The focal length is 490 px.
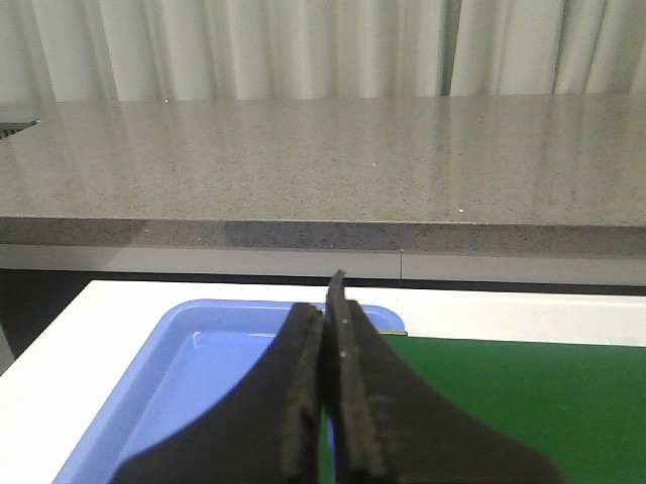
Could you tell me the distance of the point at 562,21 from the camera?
100.3cm

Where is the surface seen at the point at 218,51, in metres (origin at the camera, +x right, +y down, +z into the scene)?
(-0.235, -0.374, 1.108)

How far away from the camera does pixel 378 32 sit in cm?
102.3

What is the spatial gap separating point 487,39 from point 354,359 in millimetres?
1083

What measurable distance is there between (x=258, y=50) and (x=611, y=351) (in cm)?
91.4

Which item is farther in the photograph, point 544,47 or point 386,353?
point 544,47

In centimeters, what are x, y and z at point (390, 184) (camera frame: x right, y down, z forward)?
(9.2, -4.9, 68.4)

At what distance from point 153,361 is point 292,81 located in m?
0.776

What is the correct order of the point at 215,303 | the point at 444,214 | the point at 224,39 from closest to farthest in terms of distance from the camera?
the point at 215,303 < the point at 444,214 < the point at 224,39

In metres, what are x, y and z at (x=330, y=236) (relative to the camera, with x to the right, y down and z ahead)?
(0.008, 0.020, 0.600)

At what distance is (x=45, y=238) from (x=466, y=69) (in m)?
0.855

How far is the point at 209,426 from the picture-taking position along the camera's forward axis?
6.8 cm

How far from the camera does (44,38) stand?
1120 mm

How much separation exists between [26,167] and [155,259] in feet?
1.073

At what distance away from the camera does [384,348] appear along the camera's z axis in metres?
0.091

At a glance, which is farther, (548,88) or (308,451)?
(548,88)

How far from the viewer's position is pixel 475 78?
1.075 meters

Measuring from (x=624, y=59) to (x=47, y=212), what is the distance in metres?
1.095

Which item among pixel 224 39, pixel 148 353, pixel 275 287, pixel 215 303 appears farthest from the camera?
pixel 224 39

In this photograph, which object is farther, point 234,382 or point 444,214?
point 444,214

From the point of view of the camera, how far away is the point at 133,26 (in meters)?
1.098

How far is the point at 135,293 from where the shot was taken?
63.2 centimetres

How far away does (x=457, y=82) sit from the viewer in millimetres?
1073
